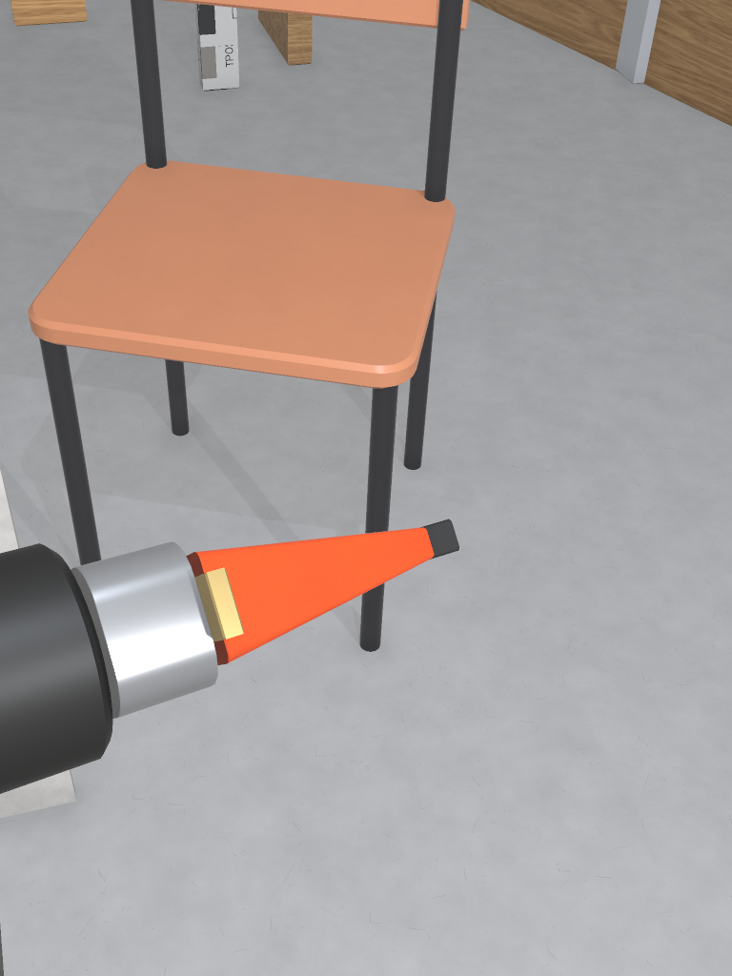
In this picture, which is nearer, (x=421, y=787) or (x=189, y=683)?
(x=189, y=683)

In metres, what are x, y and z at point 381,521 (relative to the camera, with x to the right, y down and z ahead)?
(0.019, 0.040, 1.353)

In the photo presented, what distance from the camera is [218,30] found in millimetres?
2772

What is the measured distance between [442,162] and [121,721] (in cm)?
81.1

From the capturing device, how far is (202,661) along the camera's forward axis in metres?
0.301

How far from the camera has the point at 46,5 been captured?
3.134m

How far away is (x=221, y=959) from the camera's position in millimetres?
1187

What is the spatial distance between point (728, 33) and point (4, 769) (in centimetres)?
287.4

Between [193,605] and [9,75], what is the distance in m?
2.933

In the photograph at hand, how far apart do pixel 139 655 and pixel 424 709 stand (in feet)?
3.864

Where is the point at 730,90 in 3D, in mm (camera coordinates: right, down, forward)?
(893, -974, 2787)

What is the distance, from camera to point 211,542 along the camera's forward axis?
1.651 meters

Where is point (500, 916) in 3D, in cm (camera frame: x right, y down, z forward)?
(14.6, 46.5, 123.4)

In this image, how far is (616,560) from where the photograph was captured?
1.654 m

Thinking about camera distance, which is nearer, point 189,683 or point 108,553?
point 189,683

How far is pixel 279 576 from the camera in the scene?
32.9 centimetres

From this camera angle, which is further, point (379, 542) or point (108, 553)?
point (108, 553)

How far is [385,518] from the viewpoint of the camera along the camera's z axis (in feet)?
4.440

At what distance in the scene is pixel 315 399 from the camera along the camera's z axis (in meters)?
1.917

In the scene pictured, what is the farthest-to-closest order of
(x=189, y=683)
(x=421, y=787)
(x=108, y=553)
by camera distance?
(x=108, y=553), (x=421, y=787), (x=189, y=683)

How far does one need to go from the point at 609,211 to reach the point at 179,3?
63.26 inches

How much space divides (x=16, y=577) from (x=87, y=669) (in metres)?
0.031

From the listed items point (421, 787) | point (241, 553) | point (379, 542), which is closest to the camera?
point (241, 553)
